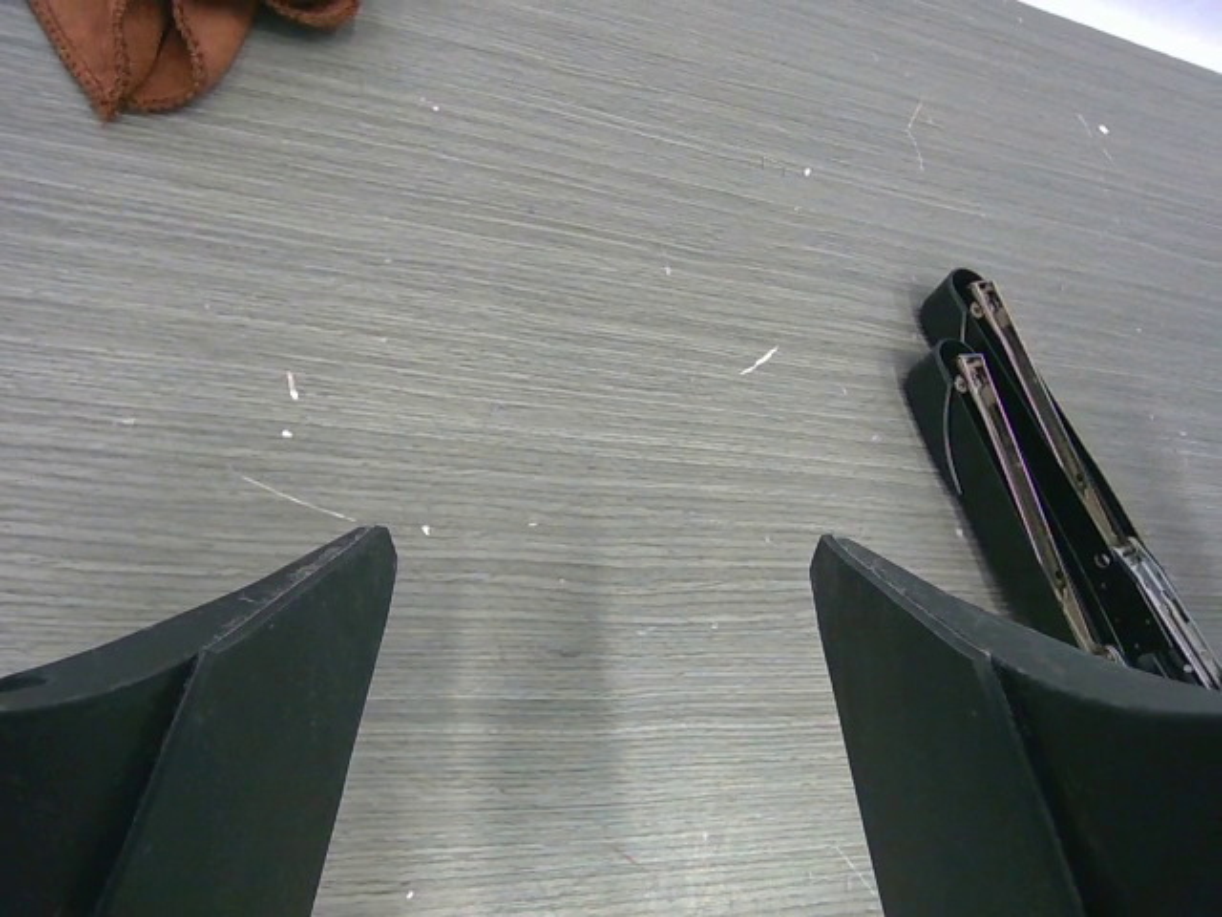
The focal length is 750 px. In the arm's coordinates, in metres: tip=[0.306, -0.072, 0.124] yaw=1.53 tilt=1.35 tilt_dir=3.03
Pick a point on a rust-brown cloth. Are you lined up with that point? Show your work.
Rust-brown cloth: at (146, 56)
Spot straight below the gripper: (498, 652)
Error right in the picture: about -0.148 m
Error up in the picture: about 0.194 m
Picture right, in the arm's axes = (cos(yaw), sin(yaw)) = (cos(1.53), sin(1.53)) = (0.041, 0.999)
Picture up, in the arm's axes = (-sin(yaw), cos(yaw)) = (-0.999, 0.041)
Move = error right * picture right + error up * picture up = -0.148 * (0.041, 0.999) + 0.194 * (-0.999, 0.041) = (-0.200, -0.140) m
New position = tip + move = (0.306, -0.072) + (-0.200, -0.140) = (0.106, -0.212) m
Distance to move = sqrt((-0.200)^2 + (-0.140)^2) = 0.244 m
Lined up (within 0.02 m)? 0.244 >= 0.02, so no
